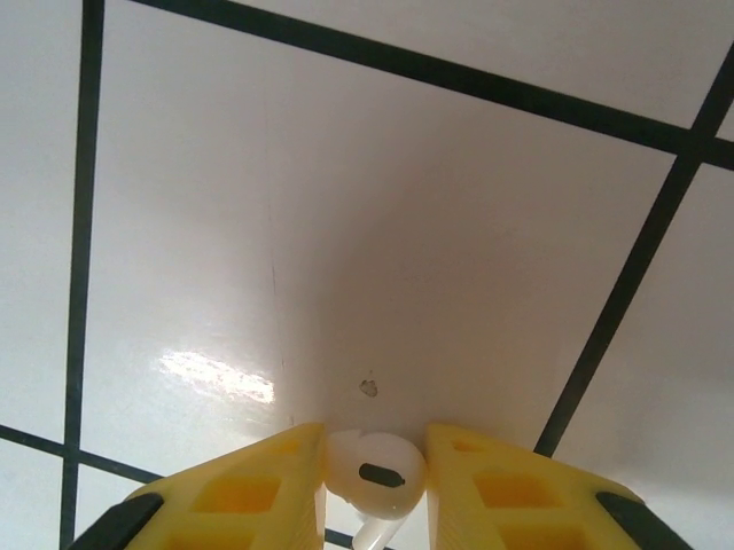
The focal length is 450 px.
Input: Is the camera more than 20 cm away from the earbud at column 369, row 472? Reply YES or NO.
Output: NO.
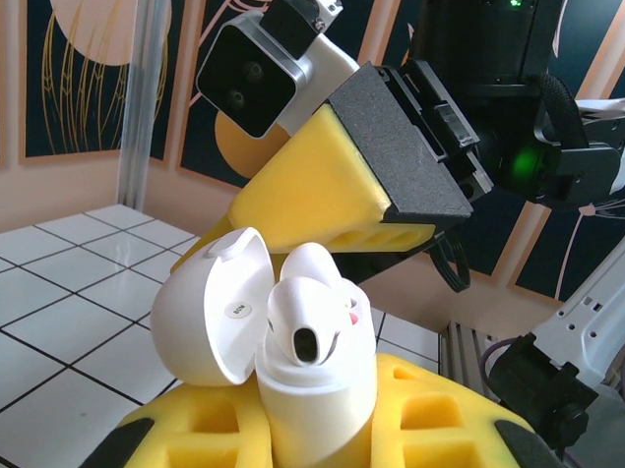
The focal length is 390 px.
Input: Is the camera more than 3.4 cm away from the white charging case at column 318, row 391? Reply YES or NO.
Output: YES.
